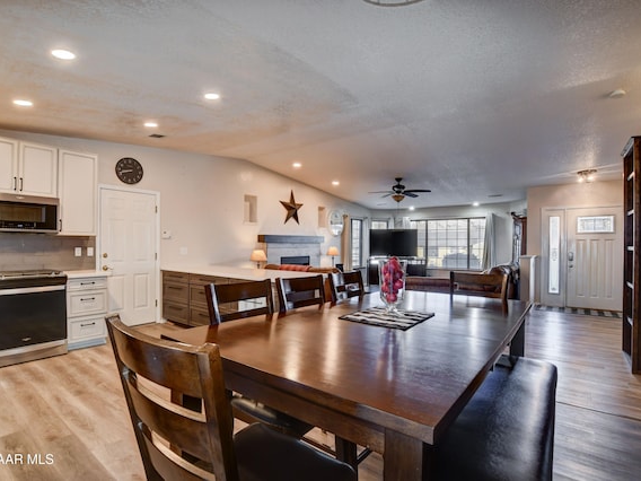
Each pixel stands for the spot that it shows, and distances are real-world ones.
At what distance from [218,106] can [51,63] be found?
4.75ft

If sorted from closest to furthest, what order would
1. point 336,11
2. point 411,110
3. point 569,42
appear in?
point 336,11
point 569,42
point 411,110

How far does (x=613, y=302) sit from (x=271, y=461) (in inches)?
312

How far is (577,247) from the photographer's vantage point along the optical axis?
722 centimetres

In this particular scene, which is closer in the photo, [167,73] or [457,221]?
[167,73]

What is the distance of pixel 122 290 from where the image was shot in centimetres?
494

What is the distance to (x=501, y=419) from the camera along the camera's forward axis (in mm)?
1387

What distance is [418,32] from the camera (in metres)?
2.34

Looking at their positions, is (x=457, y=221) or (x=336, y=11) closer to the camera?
(x=336, y=11)

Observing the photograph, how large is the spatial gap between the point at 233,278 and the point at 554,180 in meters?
6.27

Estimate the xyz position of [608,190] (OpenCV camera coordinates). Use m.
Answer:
(5.36, -0.94, 6.99)

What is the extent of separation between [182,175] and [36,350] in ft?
10.1

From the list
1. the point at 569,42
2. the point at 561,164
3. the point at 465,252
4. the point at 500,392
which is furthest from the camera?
the point at 465,252

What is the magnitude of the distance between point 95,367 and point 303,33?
3.51 meters

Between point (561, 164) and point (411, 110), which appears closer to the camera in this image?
point (411, 110)

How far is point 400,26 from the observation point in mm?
2280

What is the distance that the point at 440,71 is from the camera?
2933mm

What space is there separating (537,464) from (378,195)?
8.46 metres

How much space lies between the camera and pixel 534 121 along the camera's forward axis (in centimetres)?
413

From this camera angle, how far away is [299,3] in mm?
2043

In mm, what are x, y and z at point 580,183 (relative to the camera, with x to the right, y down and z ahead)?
(4987, -1096, 7193)

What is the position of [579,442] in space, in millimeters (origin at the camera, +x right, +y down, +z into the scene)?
(1604, 1251, 2323)

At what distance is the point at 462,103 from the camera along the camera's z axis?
11.9ft
